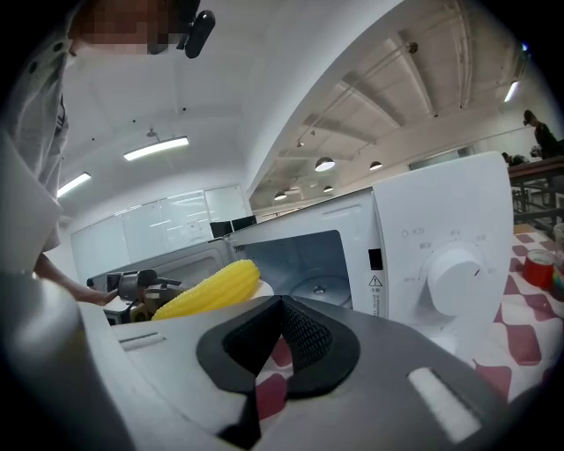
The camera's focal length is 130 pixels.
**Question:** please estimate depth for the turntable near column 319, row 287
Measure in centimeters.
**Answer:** It's roughly 33.9 cm from the lens.

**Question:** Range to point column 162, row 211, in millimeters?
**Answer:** It's 2472 mm away.

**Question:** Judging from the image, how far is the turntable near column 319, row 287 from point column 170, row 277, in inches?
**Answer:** I'd say 14.6 in.

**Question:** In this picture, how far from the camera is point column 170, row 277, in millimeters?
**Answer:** 240 mm or so.

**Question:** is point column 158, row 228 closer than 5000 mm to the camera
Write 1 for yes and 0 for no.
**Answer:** 1

